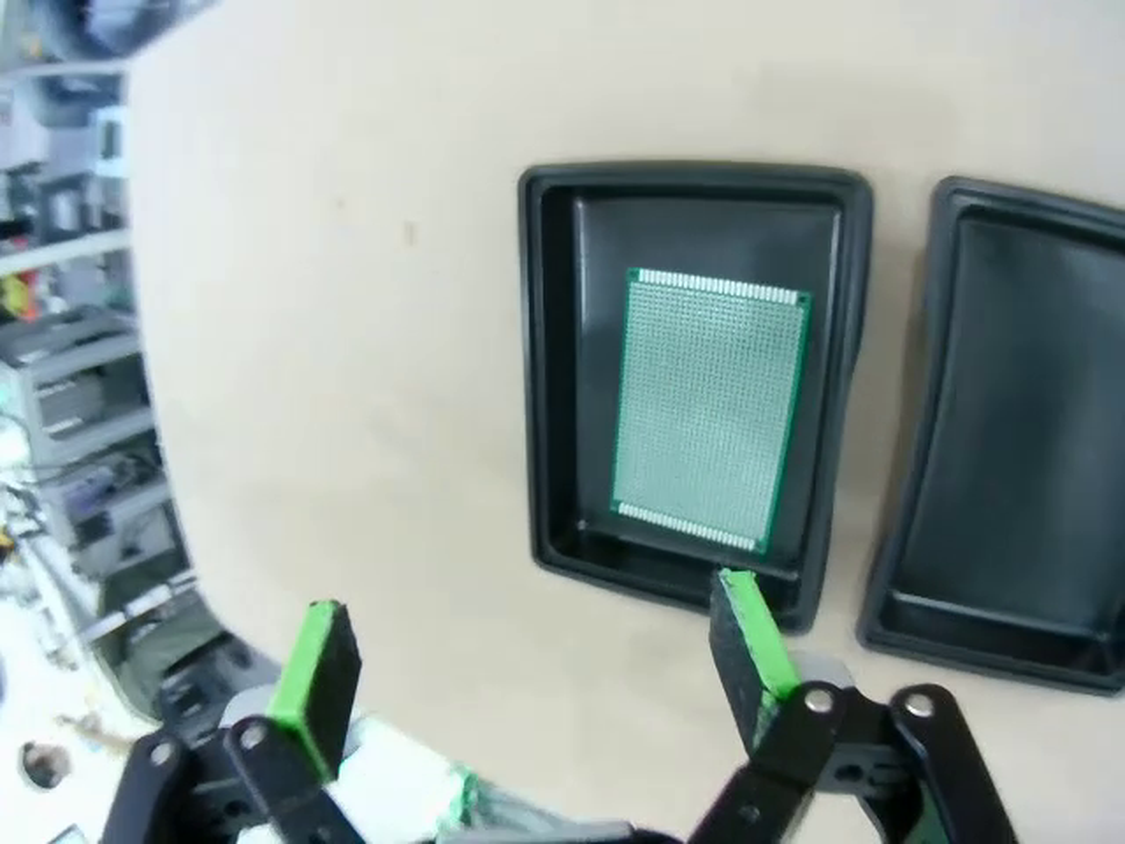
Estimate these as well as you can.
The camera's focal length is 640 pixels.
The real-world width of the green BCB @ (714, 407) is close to 79 mm.
